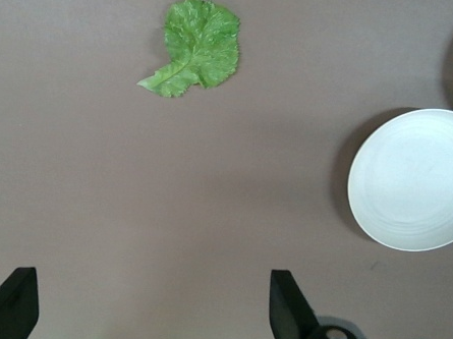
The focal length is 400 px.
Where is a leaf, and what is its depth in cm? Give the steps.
Pixel: (201, 29)
Edges: (178, 96), (216, 5)
Size in the image = √((216 − 178)² + (96 − 5)²) = 99 px
True size ≈ 14.3 cm
Depth = focal length × true size ÷ size in the image = 400 × 14.3 ÷ 99 = 57.8 cm
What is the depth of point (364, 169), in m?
0.608
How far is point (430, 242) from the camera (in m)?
0.620
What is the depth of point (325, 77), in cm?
59.3
